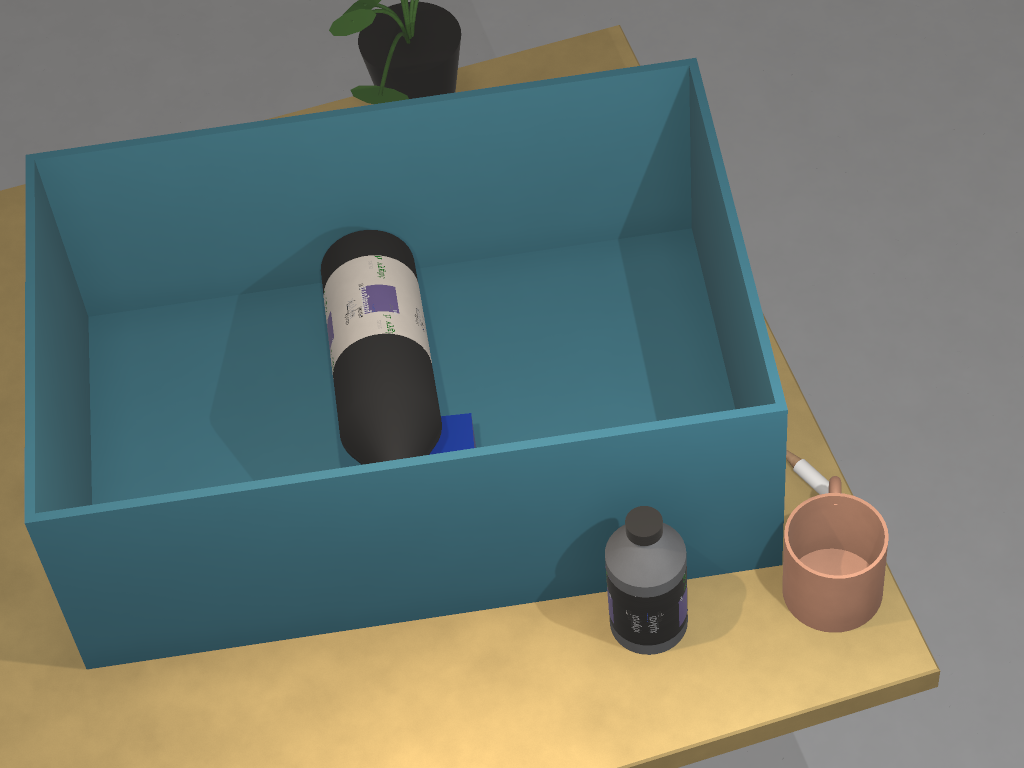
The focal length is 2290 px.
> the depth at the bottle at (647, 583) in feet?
6.0 feet
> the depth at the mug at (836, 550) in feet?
6.4 feet
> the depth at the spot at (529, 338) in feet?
7.0 feet
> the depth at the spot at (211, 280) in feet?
7.1 feet
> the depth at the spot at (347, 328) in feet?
6.6 feet
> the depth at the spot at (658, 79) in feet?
6.7 feet
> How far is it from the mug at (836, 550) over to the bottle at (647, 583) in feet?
0.7 feet
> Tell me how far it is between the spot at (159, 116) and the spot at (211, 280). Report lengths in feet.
4.4 feet
